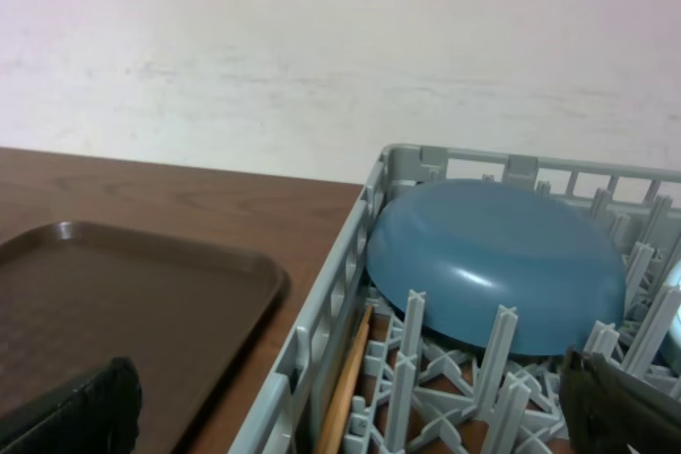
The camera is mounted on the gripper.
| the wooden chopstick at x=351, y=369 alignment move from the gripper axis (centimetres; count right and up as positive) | [0.7, -13.6] |
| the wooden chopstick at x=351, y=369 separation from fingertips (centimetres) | 21.0 |
